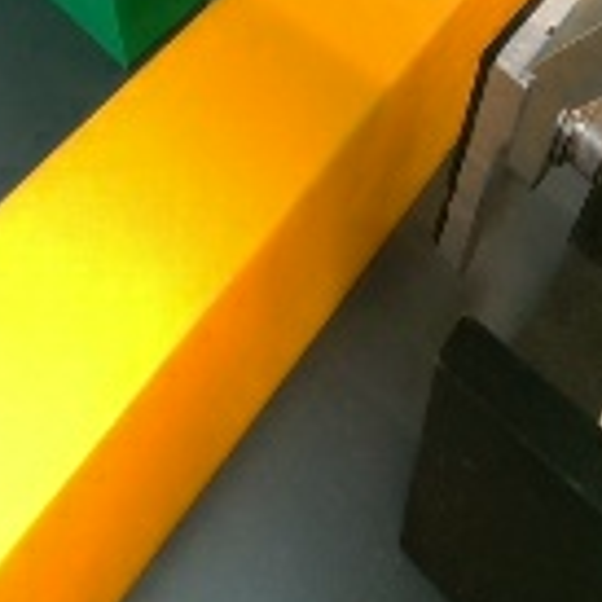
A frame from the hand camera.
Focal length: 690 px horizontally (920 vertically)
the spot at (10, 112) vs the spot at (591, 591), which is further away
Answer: spot at (10, 112)
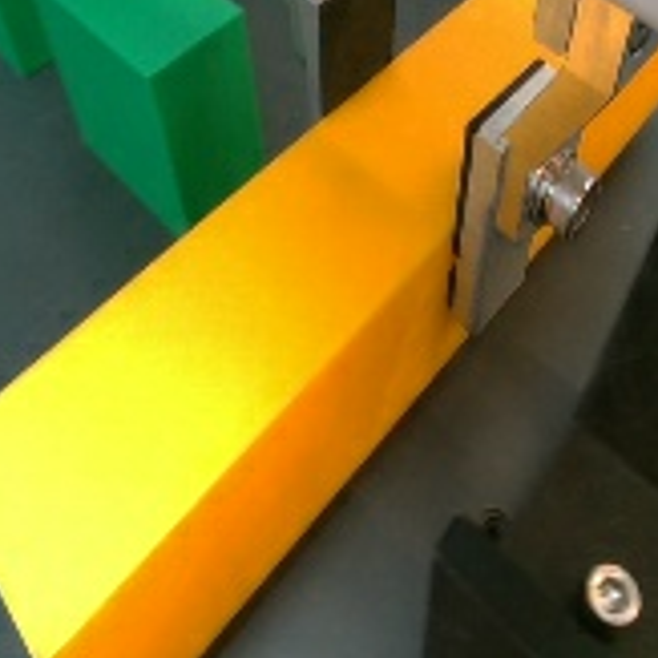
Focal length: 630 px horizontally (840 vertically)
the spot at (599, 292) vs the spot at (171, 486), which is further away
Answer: spot at (599, 292)
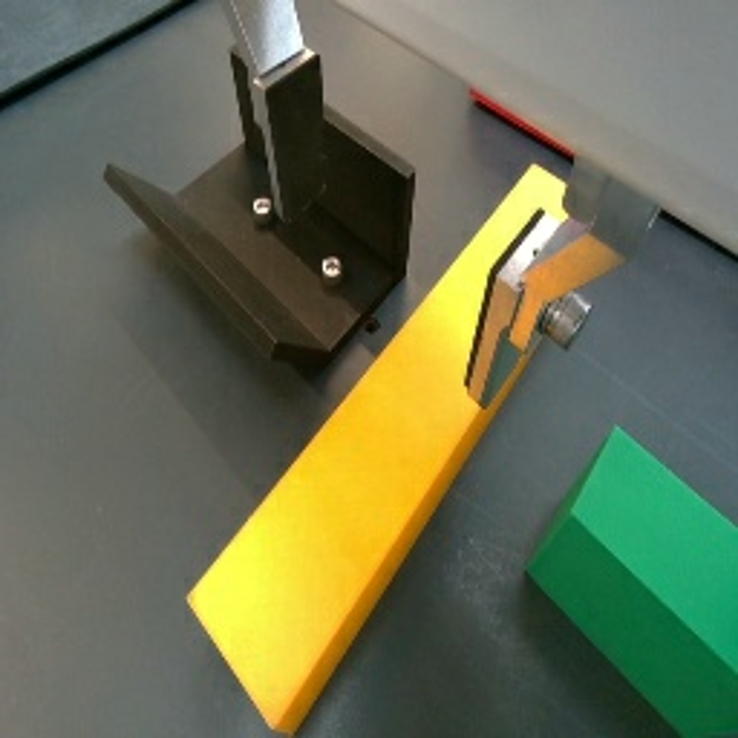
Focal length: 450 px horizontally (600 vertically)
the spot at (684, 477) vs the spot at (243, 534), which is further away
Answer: spot at (684, 477)
